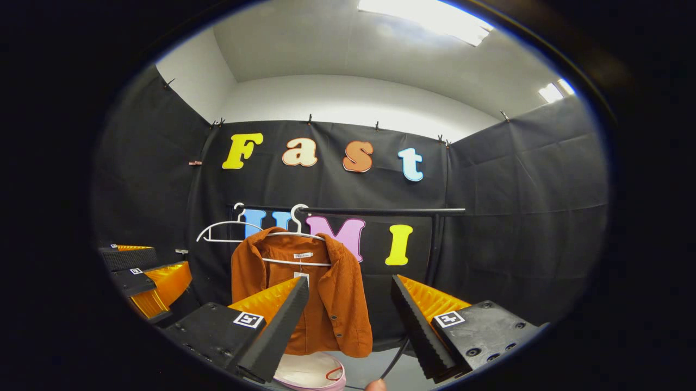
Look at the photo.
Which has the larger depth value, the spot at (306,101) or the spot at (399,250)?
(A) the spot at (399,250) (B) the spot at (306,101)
(B) the spot at (306,101)
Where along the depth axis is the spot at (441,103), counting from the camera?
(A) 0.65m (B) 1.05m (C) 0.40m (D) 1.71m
(D) 1.71m
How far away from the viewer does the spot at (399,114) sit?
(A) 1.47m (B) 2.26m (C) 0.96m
(A) 1.47m
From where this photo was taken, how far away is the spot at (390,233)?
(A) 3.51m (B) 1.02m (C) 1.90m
(B) 1.02m
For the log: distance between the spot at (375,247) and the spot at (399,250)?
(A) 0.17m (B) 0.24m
(A) 0.17m
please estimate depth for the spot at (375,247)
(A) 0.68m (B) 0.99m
(B) 0.99m
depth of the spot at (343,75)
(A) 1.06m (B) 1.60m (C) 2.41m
(B) 1.60m
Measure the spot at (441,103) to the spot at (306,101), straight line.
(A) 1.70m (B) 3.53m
(A) 1.70m
